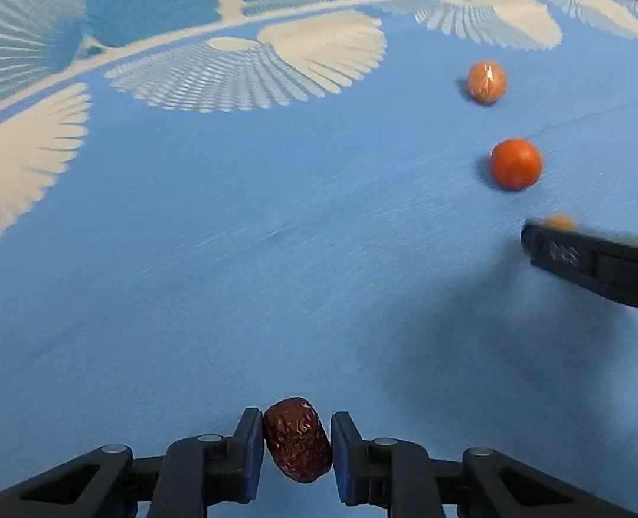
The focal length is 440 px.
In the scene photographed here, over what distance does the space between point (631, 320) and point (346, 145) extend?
22.8 cm

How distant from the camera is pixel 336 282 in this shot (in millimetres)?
240

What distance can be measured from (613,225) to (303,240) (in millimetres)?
229

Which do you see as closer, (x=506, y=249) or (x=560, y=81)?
(x=506, y=249)

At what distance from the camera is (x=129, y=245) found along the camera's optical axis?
0.839 ft

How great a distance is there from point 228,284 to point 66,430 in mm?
120

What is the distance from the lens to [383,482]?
90mm

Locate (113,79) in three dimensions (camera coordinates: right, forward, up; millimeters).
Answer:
(-191, 362, 177)

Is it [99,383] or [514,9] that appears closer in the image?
[99,383]

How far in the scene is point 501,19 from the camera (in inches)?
18.51

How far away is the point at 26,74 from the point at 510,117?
44.0cm

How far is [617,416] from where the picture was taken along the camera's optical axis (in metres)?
0.190

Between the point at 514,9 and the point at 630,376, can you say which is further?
the point at 514,9

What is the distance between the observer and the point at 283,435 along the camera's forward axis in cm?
12.9

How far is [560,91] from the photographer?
1.233ft

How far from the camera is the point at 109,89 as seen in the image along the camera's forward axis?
13.98 inches

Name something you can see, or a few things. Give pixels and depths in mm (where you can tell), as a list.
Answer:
- tan fruit (560, 220)
- blue cloth (134, 285): 238 mm
- wrinkled dark red date (297, 438): 128 mm

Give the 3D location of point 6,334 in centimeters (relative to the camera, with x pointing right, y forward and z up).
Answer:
(-19.3, 21.8, -4.1)
